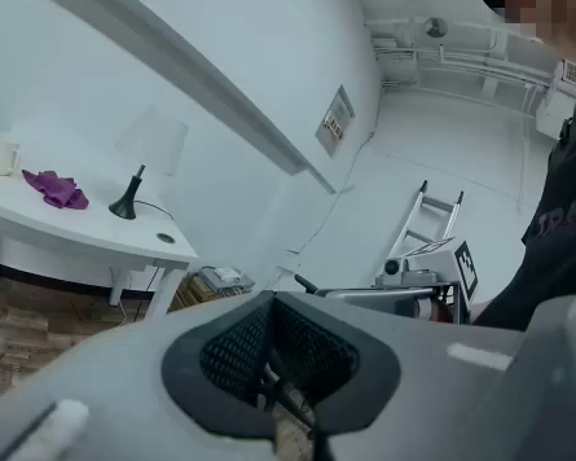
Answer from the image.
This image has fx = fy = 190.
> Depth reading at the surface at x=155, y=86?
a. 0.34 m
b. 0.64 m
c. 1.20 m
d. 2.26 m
b
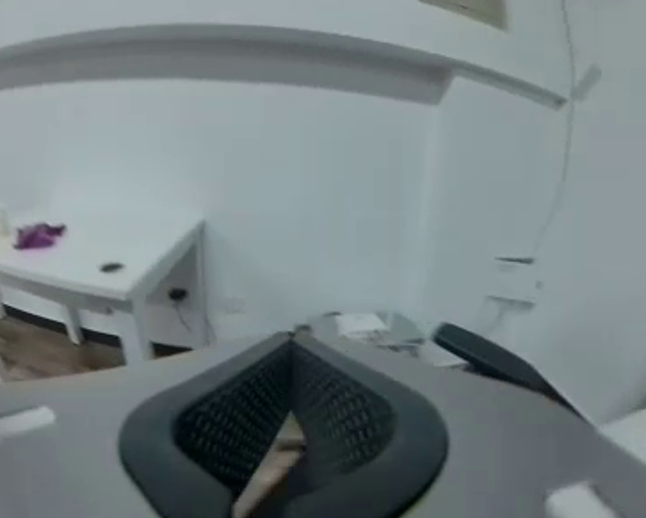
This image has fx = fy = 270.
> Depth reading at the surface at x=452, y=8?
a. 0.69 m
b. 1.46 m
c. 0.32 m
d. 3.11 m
a
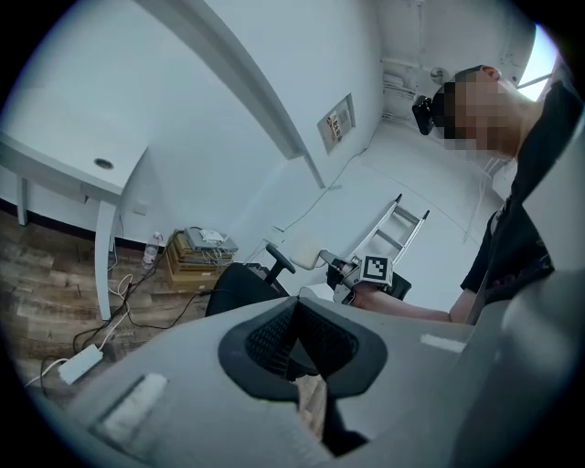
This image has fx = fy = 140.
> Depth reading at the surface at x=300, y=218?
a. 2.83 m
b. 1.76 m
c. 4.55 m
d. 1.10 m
b
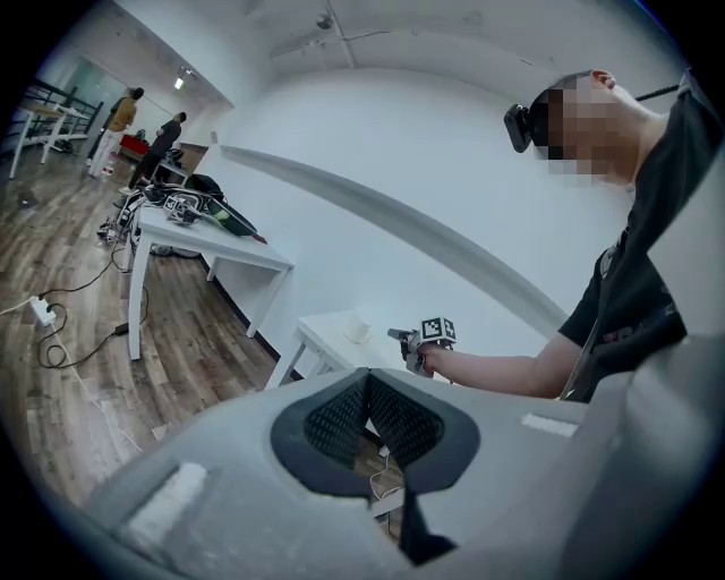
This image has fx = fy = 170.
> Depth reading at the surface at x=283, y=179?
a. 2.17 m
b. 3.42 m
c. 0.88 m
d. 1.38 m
d
